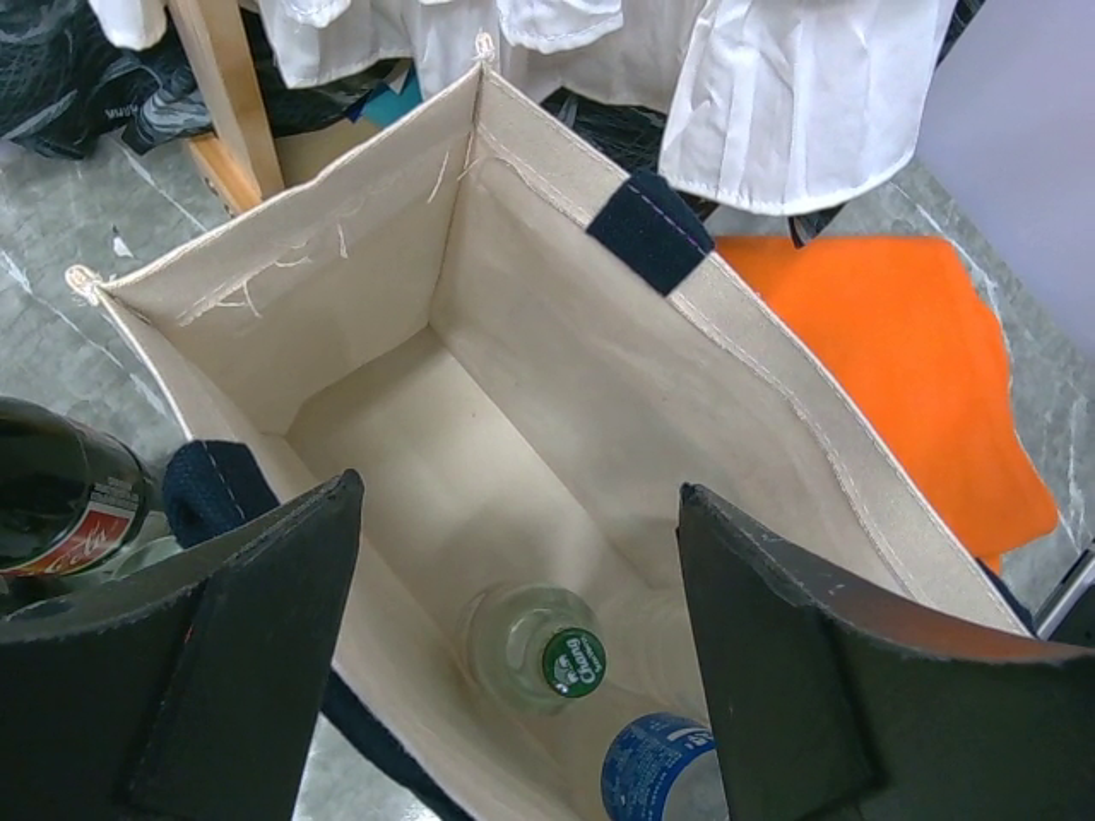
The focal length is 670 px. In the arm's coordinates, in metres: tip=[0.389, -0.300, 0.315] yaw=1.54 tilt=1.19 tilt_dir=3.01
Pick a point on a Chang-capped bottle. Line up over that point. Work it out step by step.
Chang-capped bottle: at (534, 649)
Spot straight below the gripper: (424, 573)
Offset right in the picture ≈ 0.037 m
Offset up in the picture ≈ -0.038 m
Picture right, in the arm's axes = (cos(yaw), sin(yaw)) = (cos(1.54), sin(1.54)) = (0.031, 1.000)
Picture up, in the arm's axes = (-sin(yaw), cos(yaw)) = (-1.000, 0.031)
Move = offset right · picture right + offset up · picture up = 0.037 · (0.031, 1.000) + (-0.038) · (-1.000, 0.031) = (0.039, 0.036) m
Goal = tip + move = (0.389, -0.300) + (0.039, 0.036) = (0.428, -0.264) m
Distance to move = √(0.039² + 0.036²) = 0.053 m
Lined up before the move (within 0.02 m)? 0.053 ≥ 0.02, so no
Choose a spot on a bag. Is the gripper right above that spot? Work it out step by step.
Bag: at (462, 317)
Spot straight below the gripper: (424, 573)
Offset right in the picture ≈ 0.008 m
Offset up in the picture ≈ 0.144 m
Picture right, in the arm's axes = (cos(yaw), sin(yaw)) = (cos(1.54), sin(1.54)) = (0.031, 1.000)
Picture up, in the arm's axes = (-sin(yaw), cos(yaw)) = (-1.000, 0.031)
Move = offset right · picture right + offset up · picture up = 0.008 · (0.031, 1.000) + 0.144 · (-1.000, 0.031) = (-0.144, 0.012) m
Goal = tip + move = (0.389, -0.300) + (-0.144, 0.012) = (0.245, -0.288) m
Distance to move = √((-0.144)² + 0.012²) = 0.144 m
Lined up (within 0.02 m)? 0.144 ≥ 0.02, so no
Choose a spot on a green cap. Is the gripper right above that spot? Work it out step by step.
Green cap: at (575, 662)
Spot straight below the gripper: (424, 573)
Offset right in the picture ≈ 0.051 m
Offset up in the picture ≈ -0.042 m
Picture right, in the arm's axes = (cos(yaw), sin(yaw)) = (cos(1.54), sin(1.54)) = (0.031, 1.000)
Picture up, in the arm's axes = (-sin(yaw), cos(yaw)) = (-1.000, 0.031)
Move = offset right · picture right + offset up · picture up = 0.051 · (0.031, 1.000) + (-0.042) · (-1.000, 0.031) = (0.044, 0.050) m
Goal = tip + move = (0.389, -0.300) + (0.044, 0.050) = (0.433, -0.250) m
Distance to move = √(0.044² + 0.050²) = 0.067 m
Lined up (within 0.02 m)? 0.067 ≥ 0.02, so no
